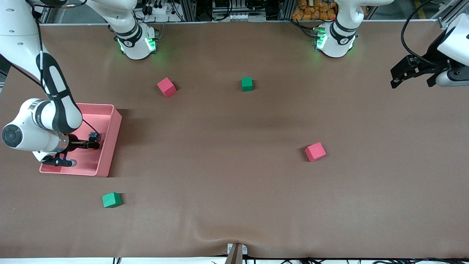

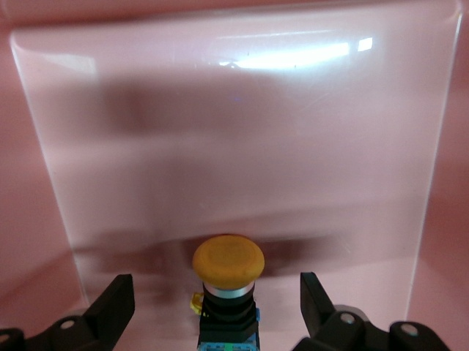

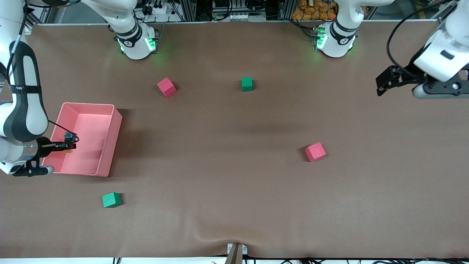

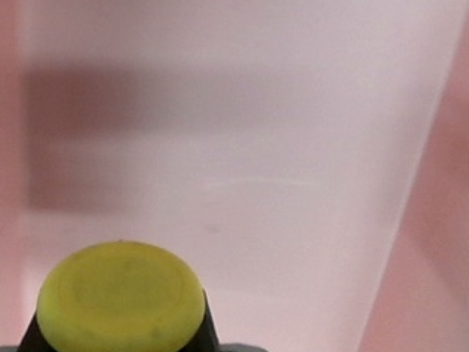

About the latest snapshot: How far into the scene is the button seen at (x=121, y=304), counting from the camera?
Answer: 134 mm
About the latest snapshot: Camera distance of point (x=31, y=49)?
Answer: 285 mm
